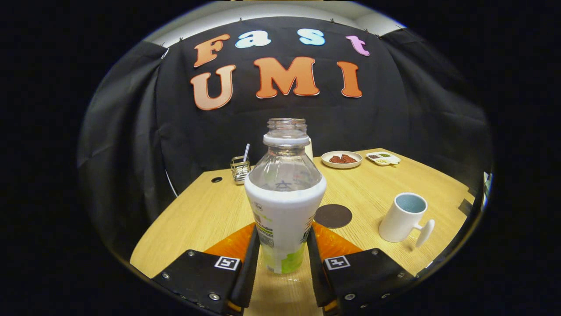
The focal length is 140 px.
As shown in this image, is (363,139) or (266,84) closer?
(266,84)

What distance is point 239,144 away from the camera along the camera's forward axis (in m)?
0.74

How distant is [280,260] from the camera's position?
119 mm

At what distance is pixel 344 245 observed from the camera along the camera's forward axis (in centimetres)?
9.0

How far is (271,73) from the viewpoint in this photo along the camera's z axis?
0.62 meters

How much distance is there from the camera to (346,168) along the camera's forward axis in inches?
21.90

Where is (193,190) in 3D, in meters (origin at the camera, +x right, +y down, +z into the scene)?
(-0.349, 0.120, 0.469)

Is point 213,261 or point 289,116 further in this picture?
point 289,116

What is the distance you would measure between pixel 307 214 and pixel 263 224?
0.03 meters

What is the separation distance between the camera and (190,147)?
70.9 cm

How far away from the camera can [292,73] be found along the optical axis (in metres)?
0.63

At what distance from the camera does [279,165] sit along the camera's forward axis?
9.2 cm

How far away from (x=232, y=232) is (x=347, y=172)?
0.46 m

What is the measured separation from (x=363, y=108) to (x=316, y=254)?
949 millimetres

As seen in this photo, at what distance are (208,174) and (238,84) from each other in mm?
544

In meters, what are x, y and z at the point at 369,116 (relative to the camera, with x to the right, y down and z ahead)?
(0.559, -0.355, 0.772)

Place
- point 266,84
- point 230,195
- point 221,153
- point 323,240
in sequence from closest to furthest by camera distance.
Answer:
point 323,240
point 230,195
point 266,84
point 221,153

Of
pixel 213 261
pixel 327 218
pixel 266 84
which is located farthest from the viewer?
pixel 266 84

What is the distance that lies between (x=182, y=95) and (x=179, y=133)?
262mm

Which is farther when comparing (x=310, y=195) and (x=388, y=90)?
(x=388, y=90)

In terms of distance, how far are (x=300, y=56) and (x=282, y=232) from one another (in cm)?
90.4

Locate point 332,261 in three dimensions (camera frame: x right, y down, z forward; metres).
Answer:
(0.031, 0.071, 0.066)

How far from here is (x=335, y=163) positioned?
1.848 ft
